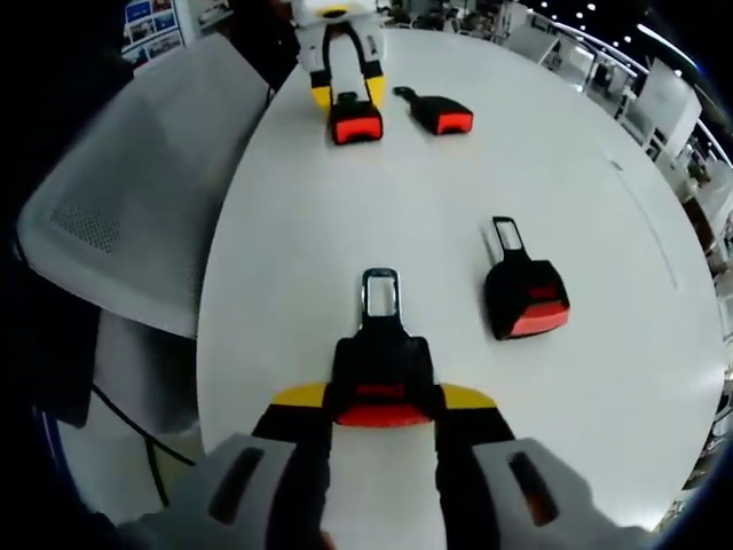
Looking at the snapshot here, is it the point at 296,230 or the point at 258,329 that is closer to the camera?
the point at 258,329

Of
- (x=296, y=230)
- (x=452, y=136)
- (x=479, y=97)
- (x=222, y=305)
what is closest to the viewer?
(x=222, y=305)

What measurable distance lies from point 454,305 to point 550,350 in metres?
0.077

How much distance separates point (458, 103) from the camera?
0.694ft

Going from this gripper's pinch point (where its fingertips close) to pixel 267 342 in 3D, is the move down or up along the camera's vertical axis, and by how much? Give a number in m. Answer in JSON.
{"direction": "up", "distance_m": 0.024}

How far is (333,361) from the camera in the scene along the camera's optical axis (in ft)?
0.420

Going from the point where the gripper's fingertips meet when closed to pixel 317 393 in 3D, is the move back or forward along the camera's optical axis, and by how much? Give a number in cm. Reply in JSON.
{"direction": "back", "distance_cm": 3.3}

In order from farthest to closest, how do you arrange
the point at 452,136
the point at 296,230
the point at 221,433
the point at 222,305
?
the point at 452,136
the point at 296,230
the point at 222,305
the point at 221,433

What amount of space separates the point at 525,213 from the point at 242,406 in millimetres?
256

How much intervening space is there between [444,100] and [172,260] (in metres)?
0.328

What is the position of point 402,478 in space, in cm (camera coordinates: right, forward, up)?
(1.6, 10.1, -11.0)

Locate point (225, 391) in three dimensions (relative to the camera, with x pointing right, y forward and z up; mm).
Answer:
(-96, 123, -71)

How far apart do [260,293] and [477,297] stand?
142 millimetres

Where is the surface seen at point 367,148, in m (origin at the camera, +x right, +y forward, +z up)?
(-0.006, 0.210, 0.129)

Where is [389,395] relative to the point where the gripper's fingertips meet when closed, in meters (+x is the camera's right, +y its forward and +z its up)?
(0.004, -0.021, 0.008)

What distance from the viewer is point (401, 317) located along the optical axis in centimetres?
14.0

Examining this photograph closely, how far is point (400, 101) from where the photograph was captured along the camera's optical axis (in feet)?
0.856

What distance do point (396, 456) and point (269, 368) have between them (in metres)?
0.090

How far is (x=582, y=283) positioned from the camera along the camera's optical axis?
0.472ft

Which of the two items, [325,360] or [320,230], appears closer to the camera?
[325,360]

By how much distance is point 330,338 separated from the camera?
0.137 m

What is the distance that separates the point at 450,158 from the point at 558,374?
203 millimetres

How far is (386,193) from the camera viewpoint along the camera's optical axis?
0.183m

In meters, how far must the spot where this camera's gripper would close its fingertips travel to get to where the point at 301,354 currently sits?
0.050

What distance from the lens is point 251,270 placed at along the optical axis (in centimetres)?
15.8

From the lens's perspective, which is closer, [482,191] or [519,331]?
[519,331]

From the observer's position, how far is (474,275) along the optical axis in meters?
0.150
